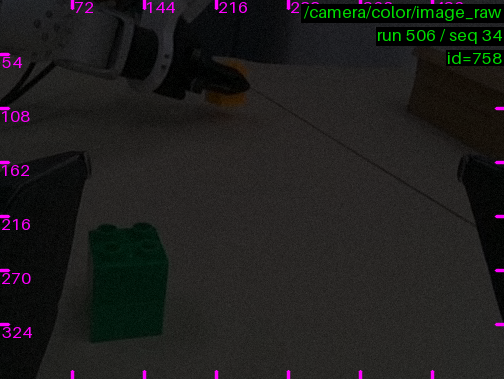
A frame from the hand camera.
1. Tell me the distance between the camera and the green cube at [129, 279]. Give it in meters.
0.220 m
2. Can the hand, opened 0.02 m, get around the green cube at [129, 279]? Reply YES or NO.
NO
